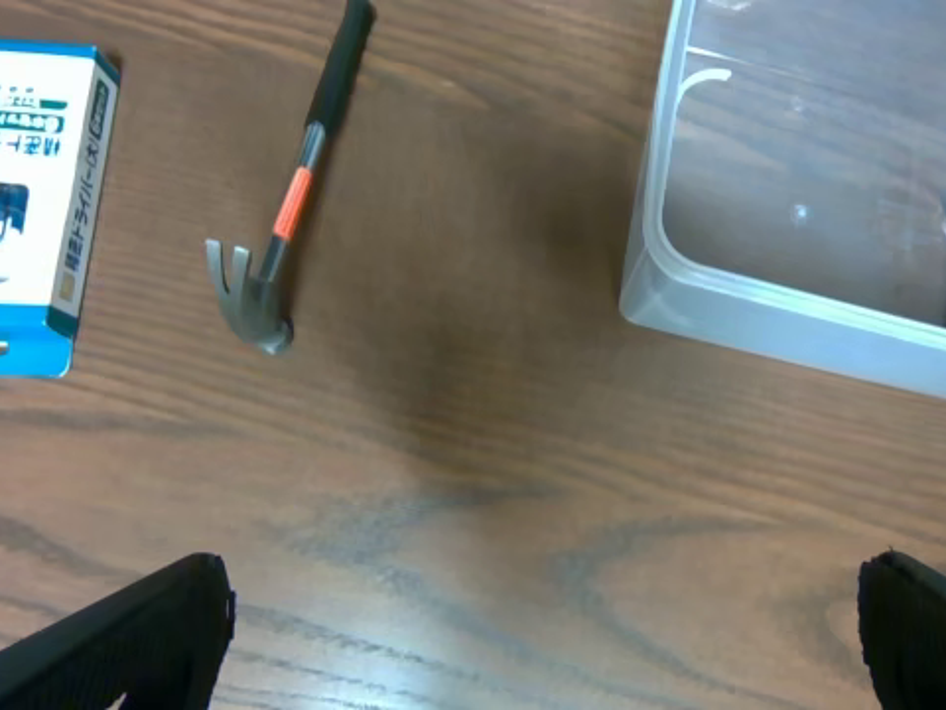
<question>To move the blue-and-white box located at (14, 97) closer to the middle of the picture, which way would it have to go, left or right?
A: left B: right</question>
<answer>B</answer>
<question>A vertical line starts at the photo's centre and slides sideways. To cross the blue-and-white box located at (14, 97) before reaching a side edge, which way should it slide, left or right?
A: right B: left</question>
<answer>B</answer>
